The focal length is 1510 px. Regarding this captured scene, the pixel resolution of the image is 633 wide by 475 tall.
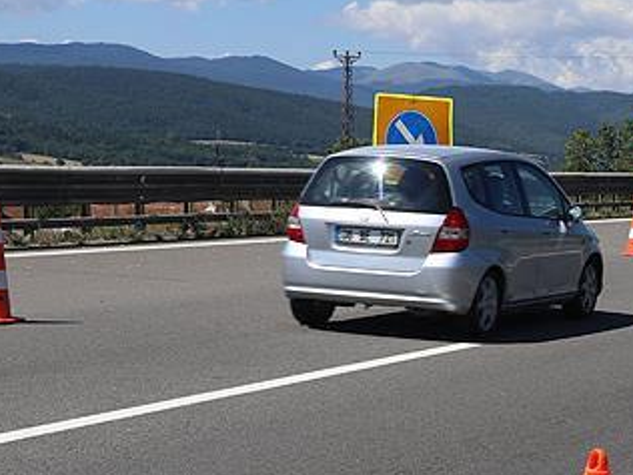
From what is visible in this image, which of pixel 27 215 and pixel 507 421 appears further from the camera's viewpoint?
pixel 27 215

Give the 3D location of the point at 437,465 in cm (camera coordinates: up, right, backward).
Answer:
(-104, 55, -686)

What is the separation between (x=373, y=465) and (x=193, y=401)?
1.72 meters

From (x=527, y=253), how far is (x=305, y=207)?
1848mm

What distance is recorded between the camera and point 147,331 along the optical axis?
11.2 metres

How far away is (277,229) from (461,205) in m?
13.3

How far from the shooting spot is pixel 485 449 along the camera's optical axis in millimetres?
7272

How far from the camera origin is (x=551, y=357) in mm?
10725

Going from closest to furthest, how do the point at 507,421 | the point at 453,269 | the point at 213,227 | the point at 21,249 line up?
1. the point at 507,421
2. the point at 453,269
3. the point at 21,249
4. the point at 213,227

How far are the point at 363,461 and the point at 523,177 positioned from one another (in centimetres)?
606

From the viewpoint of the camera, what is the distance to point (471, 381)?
9447mm

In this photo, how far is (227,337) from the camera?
11.0 meters

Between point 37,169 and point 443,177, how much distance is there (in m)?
11.1

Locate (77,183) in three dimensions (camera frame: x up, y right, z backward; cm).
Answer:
(78, -346, -2189)

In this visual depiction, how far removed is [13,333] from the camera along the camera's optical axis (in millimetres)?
10779

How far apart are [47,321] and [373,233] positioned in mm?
2592

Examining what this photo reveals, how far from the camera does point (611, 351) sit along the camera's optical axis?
11.1 m

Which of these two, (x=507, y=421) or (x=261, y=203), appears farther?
(x=261, y=203)

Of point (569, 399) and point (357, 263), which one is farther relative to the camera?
point (357, 263)

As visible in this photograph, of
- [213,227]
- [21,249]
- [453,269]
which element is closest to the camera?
[453,269]

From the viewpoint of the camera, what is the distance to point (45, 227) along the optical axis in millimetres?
20747

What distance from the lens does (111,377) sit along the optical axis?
8.98 m

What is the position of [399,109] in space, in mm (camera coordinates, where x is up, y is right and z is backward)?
(2075, 1346, -24345)
